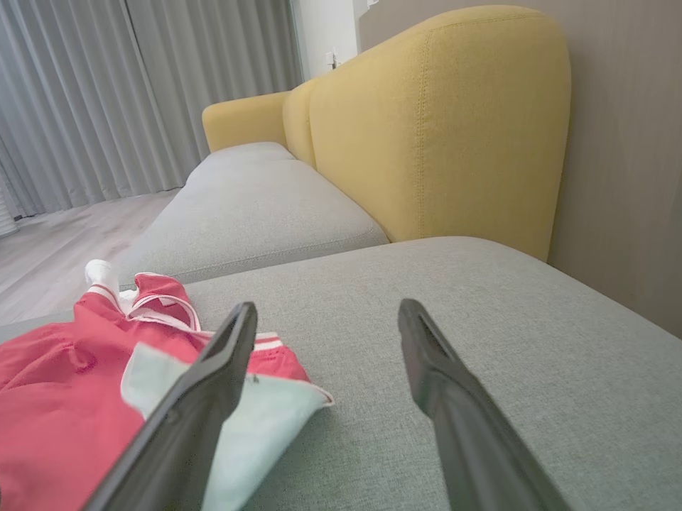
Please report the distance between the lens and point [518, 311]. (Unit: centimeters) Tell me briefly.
Roughly 32.2 cm.
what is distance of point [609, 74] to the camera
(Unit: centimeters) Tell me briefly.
Around 55.8 cm.
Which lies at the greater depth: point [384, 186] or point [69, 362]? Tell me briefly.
The farther one is point [384, 186].
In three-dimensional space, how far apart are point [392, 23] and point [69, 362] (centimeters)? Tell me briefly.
Roughly 147.2 cm in a straight line.
